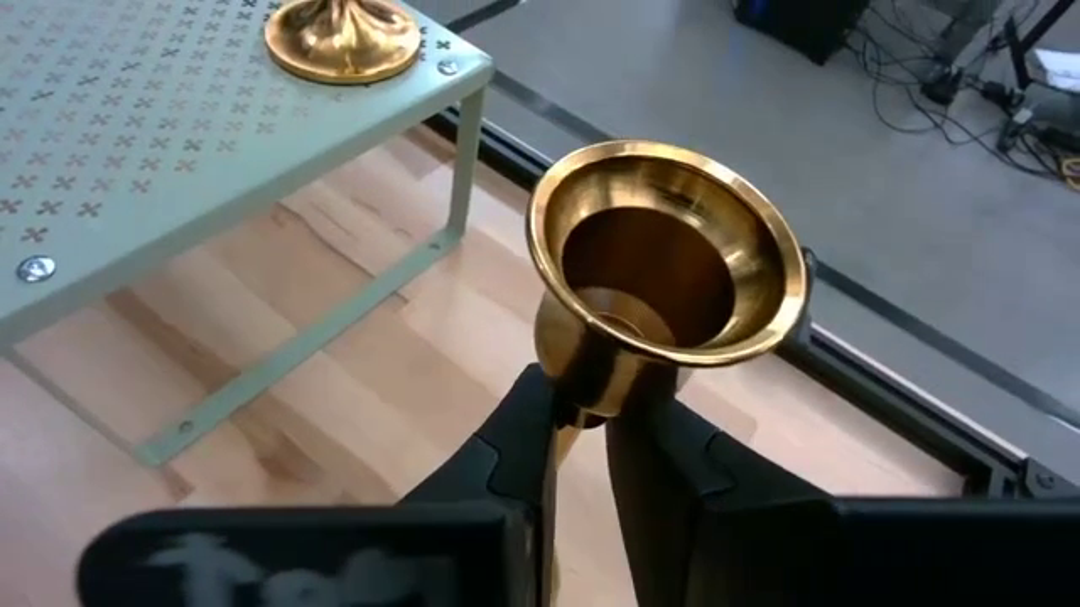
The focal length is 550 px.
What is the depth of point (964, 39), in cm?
234.3
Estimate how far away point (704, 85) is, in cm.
214.3
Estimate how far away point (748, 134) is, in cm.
200.3
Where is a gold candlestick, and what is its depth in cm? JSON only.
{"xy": [340, 41], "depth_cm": 23.5}
